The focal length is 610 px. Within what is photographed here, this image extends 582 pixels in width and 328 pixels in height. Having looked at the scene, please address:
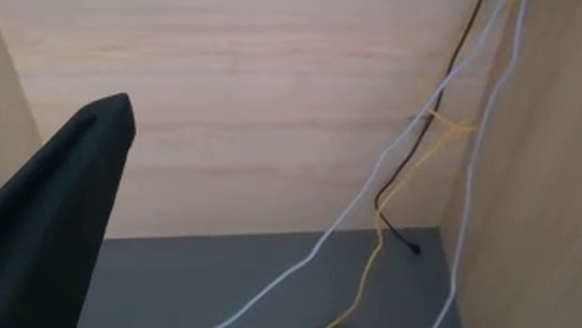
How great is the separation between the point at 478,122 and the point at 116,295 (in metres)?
0.722

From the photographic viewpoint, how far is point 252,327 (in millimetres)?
1135

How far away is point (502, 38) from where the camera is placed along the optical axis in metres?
0.886

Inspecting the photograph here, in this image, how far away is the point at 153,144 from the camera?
1.062 metres

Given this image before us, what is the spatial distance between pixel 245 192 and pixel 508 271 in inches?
19.41

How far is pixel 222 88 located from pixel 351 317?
1.598 feet

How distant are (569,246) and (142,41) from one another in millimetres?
642

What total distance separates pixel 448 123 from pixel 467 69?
12.2 cm

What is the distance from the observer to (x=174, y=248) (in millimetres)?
1222

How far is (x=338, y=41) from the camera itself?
35.86 inches

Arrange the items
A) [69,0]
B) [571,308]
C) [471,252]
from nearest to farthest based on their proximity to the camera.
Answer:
[571,308] < [69,0] < [471,252]

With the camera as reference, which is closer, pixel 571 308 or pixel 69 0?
pixel 571 308

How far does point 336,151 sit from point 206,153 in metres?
0.228

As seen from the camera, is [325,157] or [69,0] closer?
[69,0]

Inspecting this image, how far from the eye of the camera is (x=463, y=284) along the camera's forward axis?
3.713 ft

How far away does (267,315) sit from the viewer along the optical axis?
114.7cm

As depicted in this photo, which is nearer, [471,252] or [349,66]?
[349,66]

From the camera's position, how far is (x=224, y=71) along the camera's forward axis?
3.113 feet

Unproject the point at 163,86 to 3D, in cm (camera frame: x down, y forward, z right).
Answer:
(-11.8, 96.7, -19.8)

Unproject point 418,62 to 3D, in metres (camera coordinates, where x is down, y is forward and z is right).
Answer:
(-0.155, 0.945, 0.197)

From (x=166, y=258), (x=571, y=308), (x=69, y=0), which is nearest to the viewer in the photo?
(x=571, y=308)

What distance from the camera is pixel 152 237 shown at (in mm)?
1242

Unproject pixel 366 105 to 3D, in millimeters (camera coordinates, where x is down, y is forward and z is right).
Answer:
(-93, 1009, 123)
